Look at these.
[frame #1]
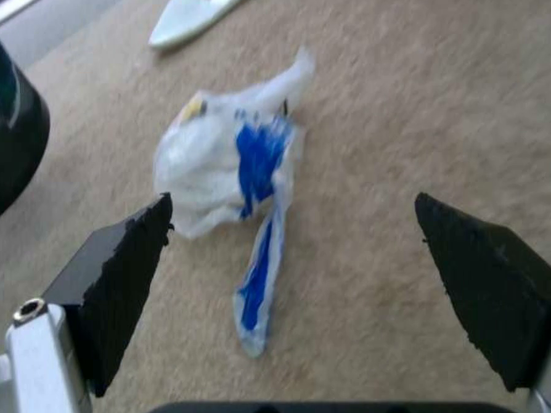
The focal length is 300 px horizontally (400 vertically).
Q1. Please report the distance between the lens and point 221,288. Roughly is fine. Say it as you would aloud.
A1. Twenty-three centimetres.

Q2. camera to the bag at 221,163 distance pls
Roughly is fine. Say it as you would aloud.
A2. Twenty-six centimetres.

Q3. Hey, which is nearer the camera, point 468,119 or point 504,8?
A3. Point 468,119.

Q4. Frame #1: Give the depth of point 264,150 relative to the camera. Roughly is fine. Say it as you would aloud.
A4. Twenty centimetres.

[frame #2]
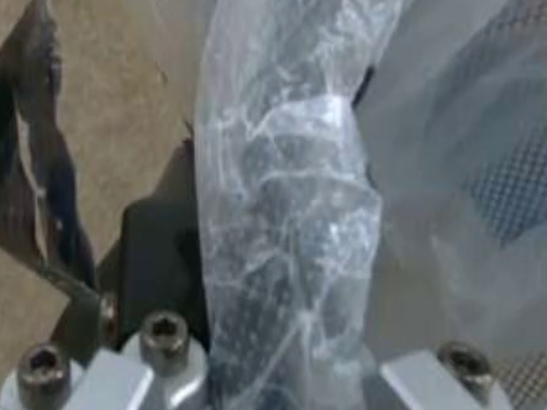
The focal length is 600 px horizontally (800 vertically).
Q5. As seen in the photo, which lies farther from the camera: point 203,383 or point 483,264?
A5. Point 483,264.

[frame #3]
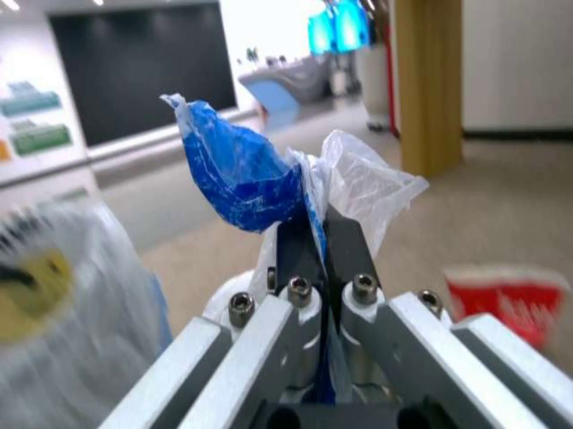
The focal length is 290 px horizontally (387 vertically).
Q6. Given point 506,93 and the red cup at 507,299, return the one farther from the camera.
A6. Point 506,93.

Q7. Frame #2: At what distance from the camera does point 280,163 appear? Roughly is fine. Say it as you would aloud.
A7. Ten centimetres.

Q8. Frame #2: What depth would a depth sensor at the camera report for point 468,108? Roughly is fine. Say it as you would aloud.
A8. Twenty centimetres.

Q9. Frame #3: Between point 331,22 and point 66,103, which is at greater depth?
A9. Point 331,22.

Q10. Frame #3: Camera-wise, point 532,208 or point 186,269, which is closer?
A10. Point 532,208.

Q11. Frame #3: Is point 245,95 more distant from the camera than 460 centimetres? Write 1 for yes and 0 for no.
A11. 1

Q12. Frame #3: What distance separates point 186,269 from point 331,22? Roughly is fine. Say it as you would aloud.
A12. Six hundred twelve centimetres.

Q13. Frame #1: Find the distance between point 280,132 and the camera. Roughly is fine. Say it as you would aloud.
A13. Twenty centimetres.

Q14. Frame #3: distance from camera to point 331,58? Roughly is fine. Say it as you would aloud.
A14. Six hundred two centimetres.

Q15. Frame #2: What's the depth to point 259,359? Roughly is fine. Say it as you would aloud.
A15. Ten centimetres.

